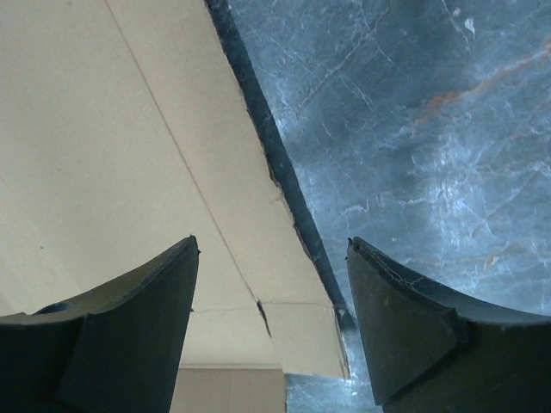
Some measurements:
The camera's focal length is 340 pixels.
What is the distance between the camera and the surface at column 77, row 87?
Somewhere near 21.1 centimetres.
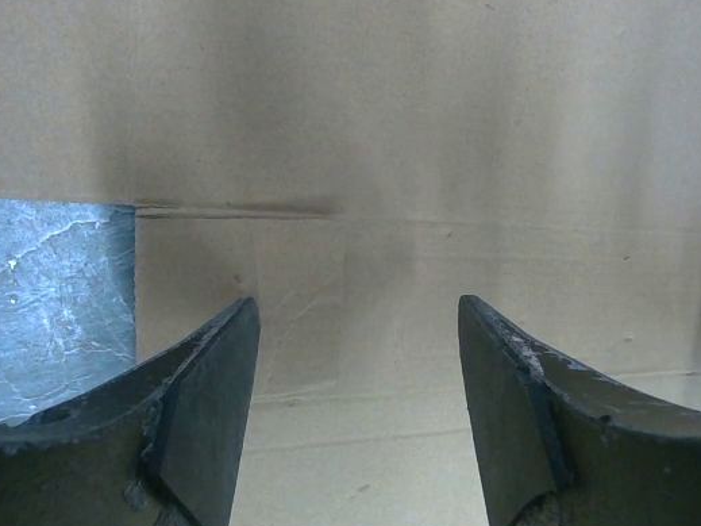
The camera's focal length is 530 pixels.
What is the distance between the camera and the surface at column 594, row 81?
Somewhere near 17.2 centimetres.
